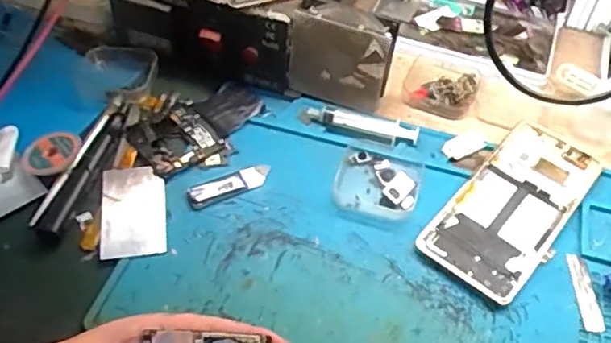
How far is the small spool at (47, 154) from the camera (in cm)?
47.2
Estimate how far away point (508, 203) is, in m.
0.453
